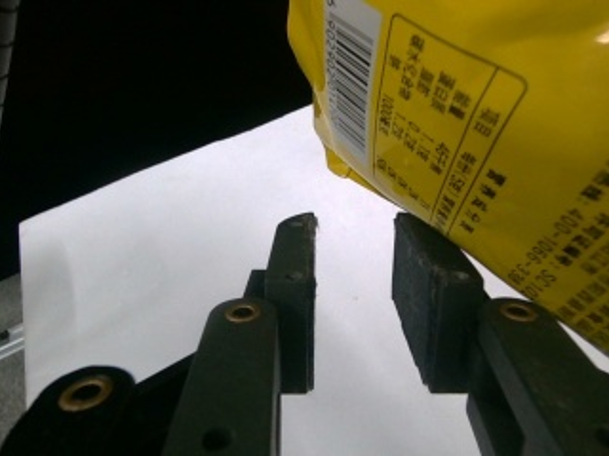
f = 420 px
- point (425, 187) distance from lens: 8.2 cm
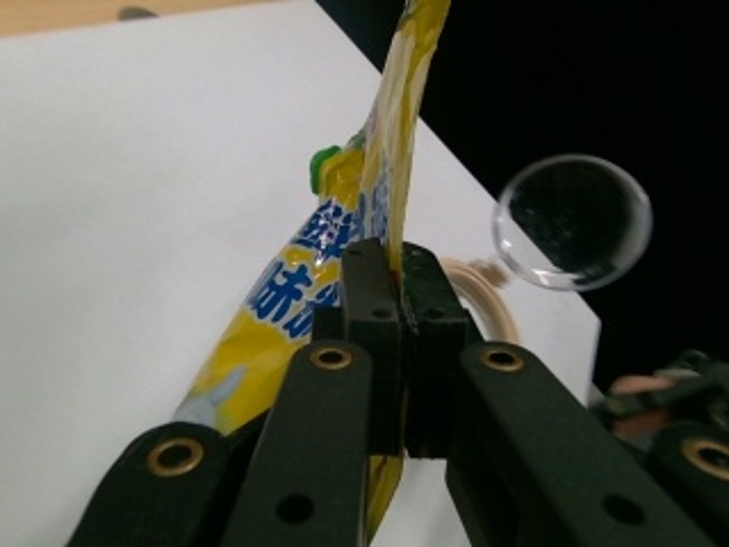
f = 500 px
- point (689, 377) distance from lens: 22.9 cm
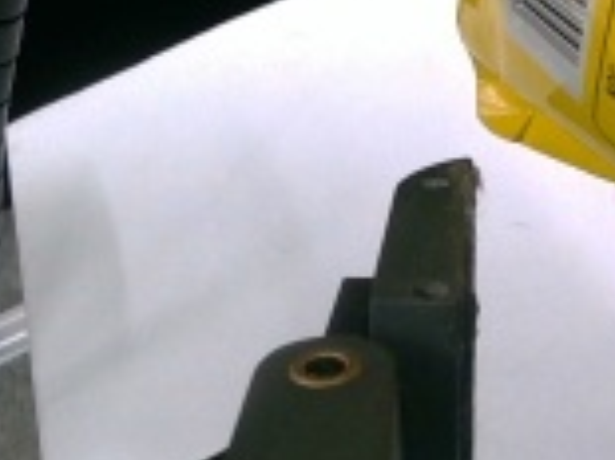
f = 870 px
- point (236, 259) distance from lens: 30.6 cm
